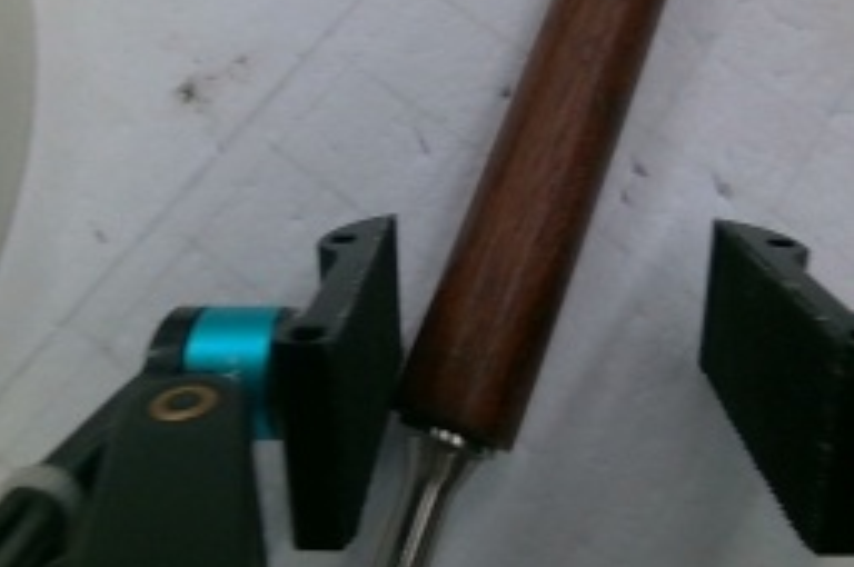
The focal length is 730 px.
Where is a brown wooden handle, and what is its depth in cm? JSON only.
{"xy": [482, 345], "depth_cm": 9.2}
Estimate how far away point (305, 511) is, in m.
0.073
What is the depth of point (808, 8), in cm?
13.2
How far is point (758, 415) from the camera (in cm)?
8.0
